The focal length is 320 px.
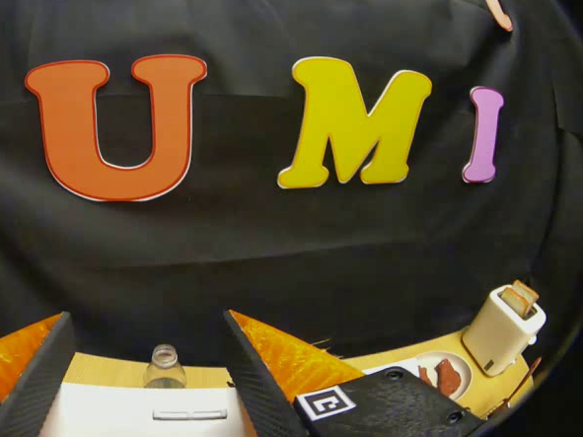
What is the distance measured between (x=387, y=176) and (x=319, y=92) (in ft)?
0.852

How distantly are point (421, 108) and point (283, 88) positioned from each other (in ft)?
1.065

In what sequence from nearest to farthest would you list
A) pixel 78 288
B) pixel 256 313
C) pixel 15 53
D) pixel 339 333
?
1. pixel 15 53
2. pixel 78 288
3. pixel 256 313
4. pixel 339 333

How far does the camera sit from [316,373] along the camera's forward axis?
0.105 metres

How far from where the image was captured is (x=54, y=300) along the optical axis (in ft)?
1.644

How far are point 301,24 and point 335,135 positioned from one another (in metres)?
0.236

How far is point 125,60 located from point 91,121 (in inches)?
5.19

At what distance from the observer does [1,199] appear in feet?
1.251

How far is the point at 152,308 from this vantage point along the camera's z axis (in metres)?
0.586

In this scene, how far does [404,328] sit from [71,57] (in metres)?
1.113

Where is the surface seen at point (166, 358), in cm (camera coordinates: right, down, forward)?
(-12.8, 19.0, 31.6)

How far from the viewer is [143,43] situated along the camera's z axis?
0.390m

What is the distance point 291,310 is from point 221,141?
46.1 centimetres

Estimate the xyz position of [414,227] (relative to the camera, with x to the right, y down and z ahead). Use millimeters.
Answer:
(311, 29, 739)

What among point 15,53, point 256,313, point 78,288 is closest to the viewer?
point 15,53

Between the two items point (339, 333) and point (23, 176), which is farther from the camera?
point (339, 333)

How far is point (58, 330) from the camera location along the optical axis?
104 millimetres

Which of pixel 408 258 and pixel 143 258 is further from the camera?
pixel 408 258

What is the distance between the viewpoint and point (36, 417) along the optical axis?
0.057 metres

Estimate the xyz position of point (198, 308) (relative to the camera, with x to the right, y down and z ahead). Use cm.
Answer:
(-18.3, 21.9, 62.6)

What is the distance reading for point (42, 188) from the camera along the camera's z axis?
0.418 meters

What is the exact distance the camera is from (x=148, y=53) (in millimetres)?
400
